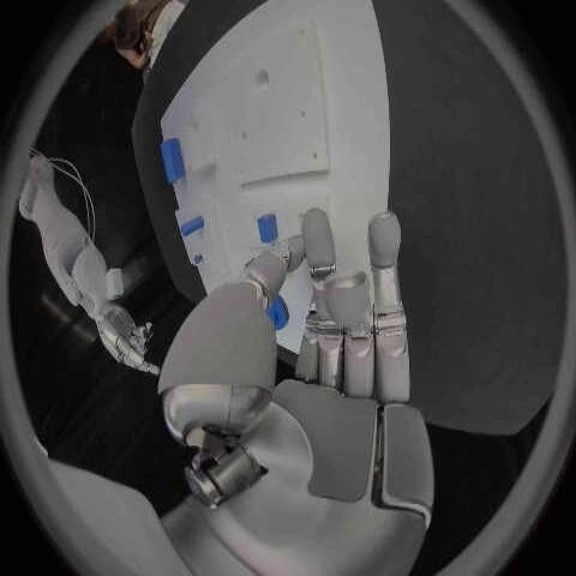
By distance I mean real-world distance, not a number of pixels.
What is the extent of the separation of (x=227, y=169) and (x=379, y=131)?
177 millimetres

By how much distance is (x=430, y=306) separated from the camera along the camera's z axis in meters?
0.126

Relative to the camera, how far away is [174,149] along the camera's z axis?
19.5 centimetres

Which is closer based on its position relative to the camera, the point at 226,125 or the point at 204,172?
the point at 226,125

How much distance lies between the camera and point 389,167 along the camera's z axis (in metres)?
0.099

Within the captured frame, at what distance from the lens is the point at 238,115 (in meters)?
0.131

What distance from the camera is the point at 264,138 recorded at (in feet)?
0.429

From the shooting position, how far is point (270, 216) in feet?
0.530

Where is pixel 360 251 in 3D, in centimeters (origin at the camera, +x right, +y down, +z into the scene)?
(6.6, -2.8, 14.3)

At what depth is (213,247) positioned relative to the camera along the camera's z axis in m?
0.263

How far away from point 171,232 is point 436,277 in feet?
1.872

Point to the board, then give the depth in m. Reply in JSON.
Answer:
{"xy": [288, 120], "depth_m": 0.112}

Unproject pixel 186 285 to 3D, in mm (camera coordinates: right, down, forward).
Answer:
(-359, -11, 498)

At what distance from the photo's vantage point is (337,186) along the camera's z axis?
0.416ft

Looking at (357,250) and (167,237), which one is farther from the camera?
(167,237)

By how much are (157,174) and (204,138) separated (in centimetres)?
29.9

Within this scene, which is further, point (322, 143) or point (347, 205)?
point (347, 205)

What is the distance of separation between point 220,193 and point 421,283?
0.261 meters
